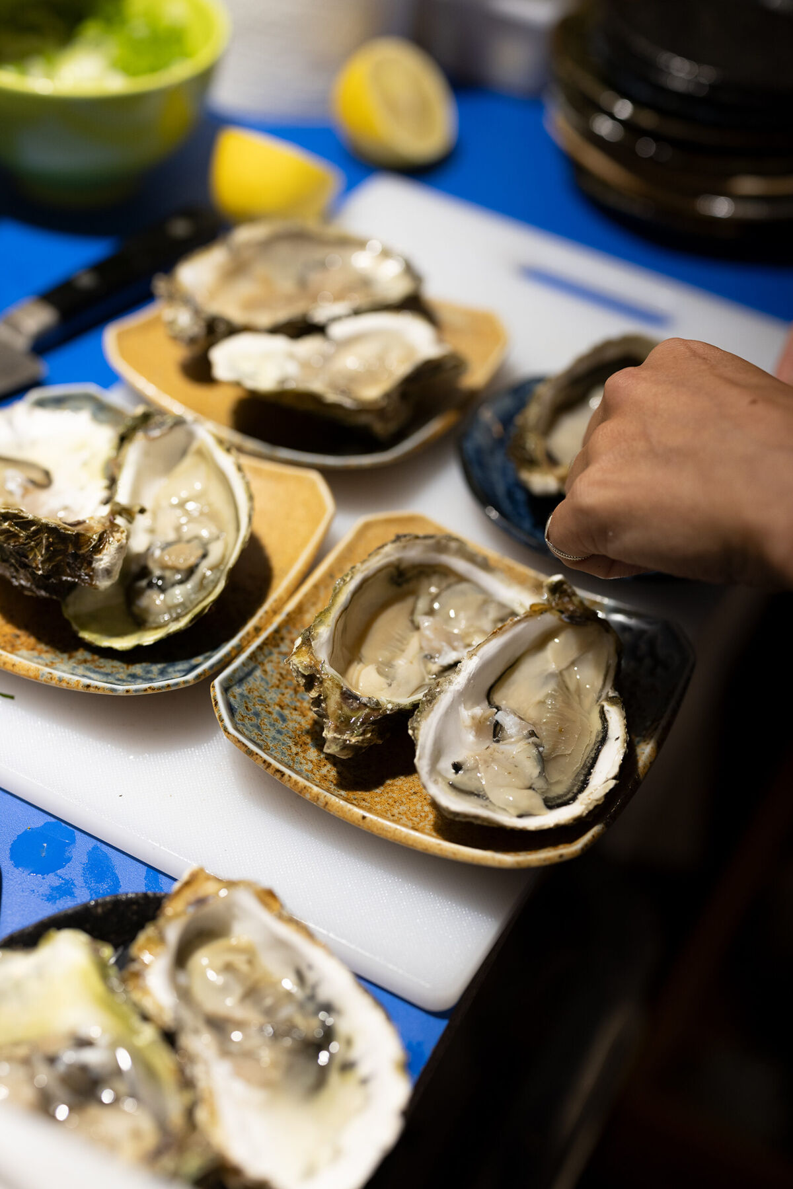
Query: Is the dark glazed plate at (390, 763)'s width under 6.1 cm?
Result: No
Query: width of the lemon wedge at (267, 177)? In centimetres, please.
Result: ~4.5 cm
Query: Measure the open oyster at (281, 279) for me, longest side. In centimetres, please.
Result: ~12.6 cm
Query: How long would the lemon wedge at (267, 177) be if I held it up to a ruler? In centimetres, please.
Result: ~7.0 cm
